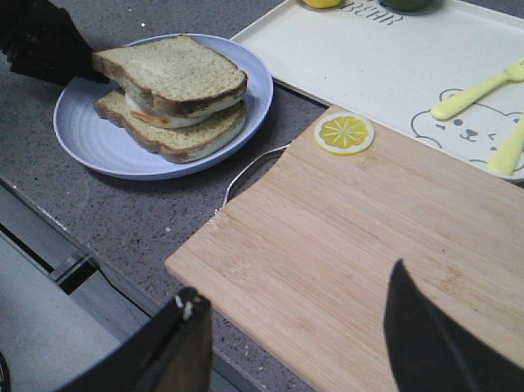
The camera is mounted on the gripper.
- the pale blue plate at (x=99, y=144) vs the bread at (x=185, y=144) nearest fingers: bread
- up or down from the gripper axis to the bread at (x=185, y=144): down
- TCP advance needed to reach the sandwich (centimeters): 30.8
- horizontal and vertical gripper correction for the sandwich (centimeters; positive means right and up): -10.2, 0.7
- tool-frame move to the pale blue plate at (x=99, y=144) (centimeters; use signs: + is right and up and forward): -19.7, -4.2, 34.9
